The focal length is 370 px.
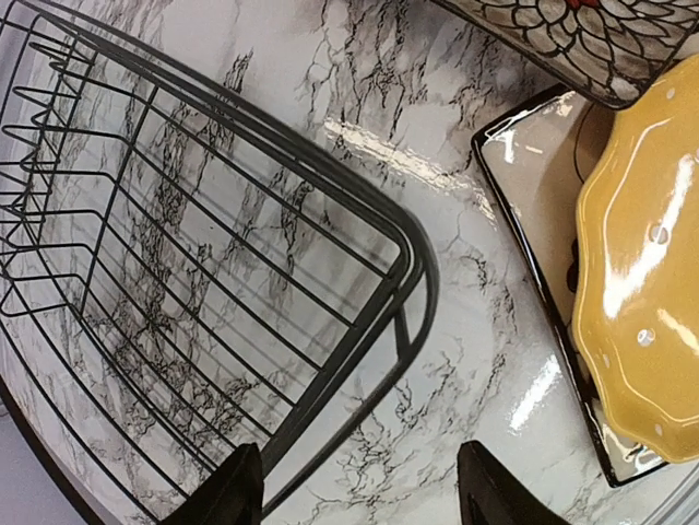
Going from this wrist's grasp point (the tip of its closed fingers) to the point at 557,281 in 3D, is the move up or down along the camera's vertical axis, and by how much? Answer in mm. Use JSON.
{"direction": "up", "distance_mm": 48}

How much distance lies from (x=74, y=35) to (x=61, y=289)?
0.250 m

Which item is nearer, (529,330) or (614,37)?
(614,37)

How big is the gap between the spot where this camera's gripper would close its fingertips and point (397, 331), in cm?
10.4

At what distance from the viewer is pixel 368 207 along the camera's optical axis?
0.186m

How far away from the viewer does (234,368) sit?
8.97 inches

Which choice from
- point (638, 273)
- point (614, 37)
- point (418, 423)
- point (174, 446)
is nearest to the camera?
point (614, 37)

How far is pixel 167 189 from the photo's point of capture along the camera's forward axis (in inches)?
8.70

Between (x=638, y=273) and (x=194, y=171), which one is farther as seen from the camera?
(x=194, y=171)

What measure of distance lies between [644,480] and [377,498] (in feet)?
0.597

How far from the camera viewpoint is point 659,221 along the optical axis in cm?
12.3

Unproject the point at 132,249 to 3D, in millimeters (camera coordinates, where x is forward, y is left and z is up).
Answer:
(239, 165, 15)

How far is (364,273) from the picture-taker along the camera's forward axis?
0.631 feet

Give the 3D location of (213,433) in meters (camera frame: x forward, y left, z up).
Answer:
(0.246, 0.107, -0.123)

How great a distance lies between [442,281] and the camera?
0.182 metres

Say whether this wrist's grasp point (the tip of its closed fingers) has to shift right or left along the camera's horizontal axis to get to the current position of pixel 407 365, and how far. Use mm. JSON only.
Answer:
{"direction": "right", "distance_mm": 27}

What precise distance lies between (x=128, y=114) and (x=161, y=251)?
11.0cm

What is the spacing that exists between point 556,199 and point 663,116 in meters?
0.066

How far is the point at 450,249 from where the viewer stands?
178 mm

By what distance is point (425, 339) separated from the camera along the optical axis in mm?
189

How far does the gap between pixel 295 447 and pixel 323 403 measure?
4.6 cm

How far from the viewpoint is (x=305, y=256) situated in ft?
0.657

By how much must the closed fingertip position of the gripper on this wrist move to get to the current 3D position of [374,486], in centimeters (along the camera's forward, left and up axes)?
(12.1, -1.1, -8.8)

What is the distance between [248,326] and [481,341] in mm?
136

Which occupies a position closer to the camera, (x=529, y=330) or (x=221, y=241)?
(x=529, y=330)

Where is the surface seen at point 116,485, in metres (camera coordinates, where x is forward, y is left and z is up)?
(0.318, 0.280, -0.250)

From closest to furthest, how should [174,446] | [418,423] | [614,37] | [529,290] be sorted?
[614,37], [529,290], [418,423], [174,446]
